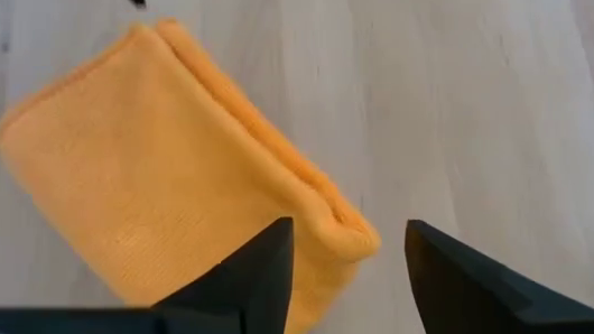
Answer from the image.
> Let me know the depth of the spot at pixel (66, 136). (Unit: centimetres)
16.9 cm.
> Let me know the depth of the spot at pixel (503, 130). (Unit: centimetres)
23.1 cm.
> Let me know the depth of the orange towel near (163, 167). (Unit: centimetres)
17.7 cm.
